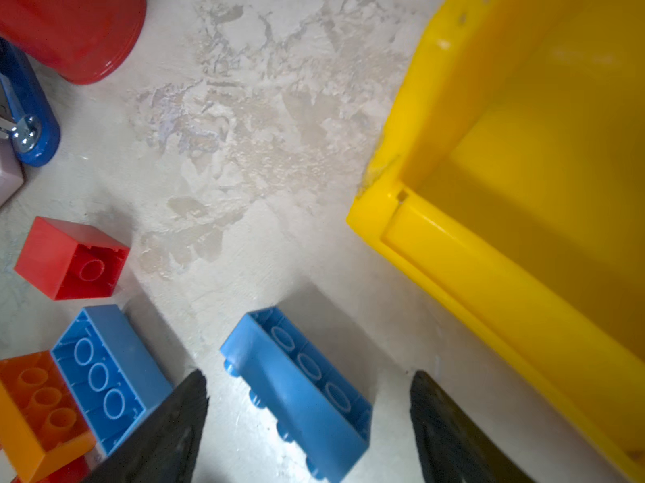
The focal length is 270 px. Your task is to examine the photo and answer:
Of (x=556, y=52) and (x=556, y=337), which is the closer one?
(x=556, y=337)

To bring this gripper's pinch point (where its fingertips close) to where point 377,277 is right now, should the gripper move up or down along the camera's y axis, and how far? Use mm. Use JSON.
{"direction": "up", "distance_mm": 33}

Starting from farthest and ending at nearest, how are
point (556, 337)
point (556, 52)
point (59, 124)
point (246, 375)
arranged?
point (59, 124), point (556, 52), point (246, 375), point (556, 337)

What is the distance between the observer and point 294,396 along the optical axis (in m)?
0.099

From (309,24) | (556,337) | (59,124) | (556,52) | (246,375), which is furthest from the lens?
(59,124)

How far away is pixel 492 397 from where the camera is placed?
12.1cm

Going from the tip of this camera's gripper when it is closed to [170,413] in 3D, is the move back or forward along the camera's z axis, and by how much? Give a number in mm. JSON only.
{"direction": "back", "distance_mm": 23}

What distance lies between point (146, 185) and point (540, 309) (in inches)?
8.17

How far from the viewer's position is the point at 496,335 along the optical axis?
92 millimetres

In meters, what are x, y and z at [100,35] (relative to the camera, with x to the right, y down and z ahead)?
(-0.151, -0.130, 0.174)

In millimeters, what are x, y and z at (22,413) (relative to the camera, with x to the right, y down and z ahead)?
(-158, 85, 134)

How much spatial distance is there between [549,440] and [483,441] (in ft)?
0.248

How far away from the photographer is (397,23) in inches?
5.98

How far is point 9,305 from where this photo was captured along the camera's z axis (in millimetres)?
186

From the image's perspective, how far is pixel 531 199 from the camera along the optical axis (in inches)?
4.86

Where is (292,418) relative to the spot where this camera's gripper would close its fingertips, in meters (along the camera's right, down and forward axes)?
(-0.006, 0.010, 0.003)

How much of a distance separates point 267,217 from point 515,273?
114 mm

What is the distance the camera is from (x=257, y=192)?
0.511ft

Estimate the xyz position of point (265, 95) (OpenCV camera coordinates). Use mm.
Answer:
(-35, -83, 163)

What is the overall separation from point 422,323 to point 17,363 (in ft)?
0.759

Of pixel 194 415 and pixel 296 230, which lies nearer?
pixel 194 415

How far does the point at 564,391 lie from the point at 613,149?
0.324 ft

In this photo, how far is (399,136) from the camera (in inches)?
3.09

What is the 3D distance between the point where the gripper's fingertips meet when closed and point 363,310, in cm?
5.1

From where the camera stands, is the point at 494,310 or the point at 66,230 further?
the point at 66,230

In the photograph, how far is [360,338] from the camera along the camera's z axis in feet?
0.441

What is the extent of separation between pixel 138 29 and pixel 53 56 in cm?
5.8
